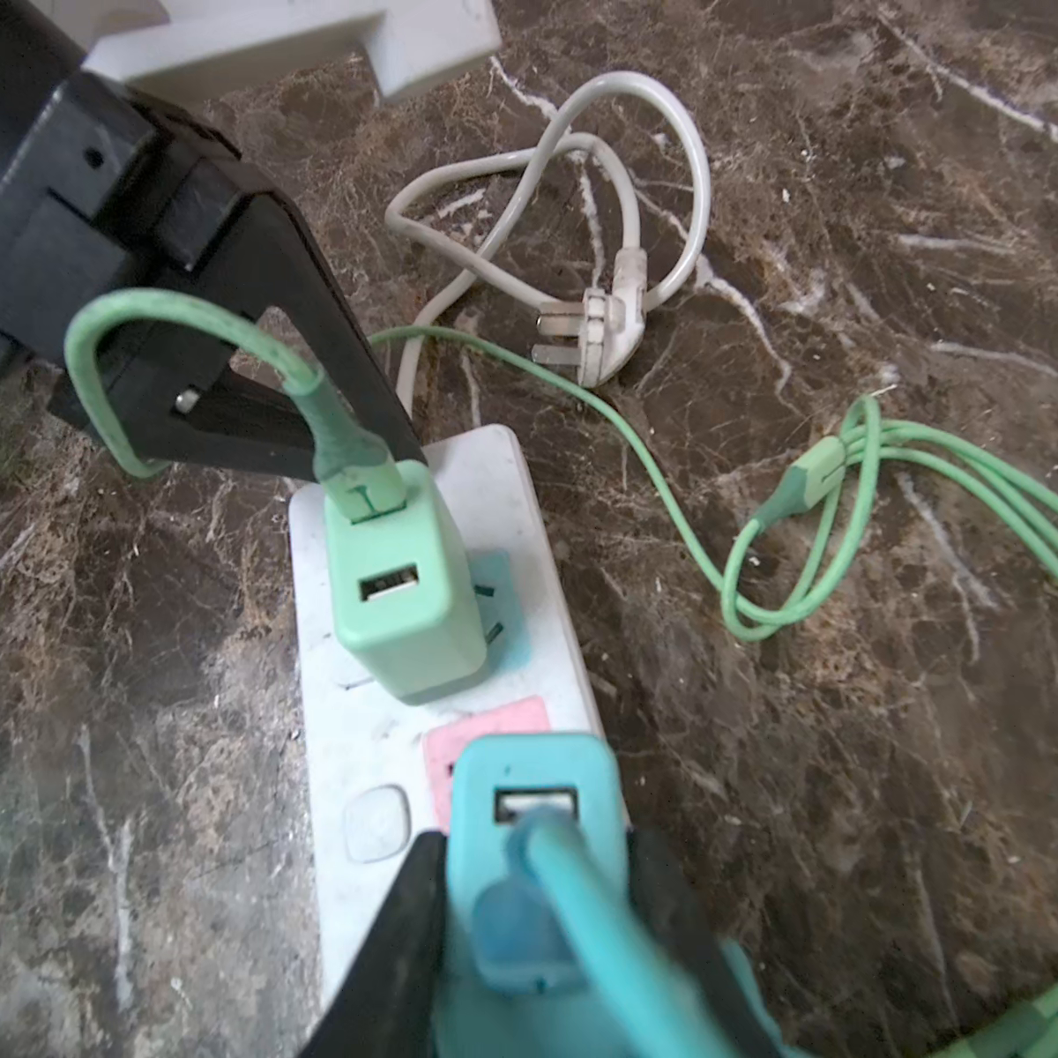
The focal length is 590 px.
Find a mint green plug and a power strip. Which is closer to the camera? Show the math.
Mint green plug: pixel (403, 597), depth ≈ 12.5 cm
Power strip: pixel (385, 747), depth ≈ 15.4 cm
Depths: 12.5 < 15.4
Closer to the camera: mint green plug
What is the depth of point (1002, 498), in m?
0.191
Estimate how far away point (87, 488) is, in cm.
24.8
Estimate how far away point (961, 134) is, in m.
0.264
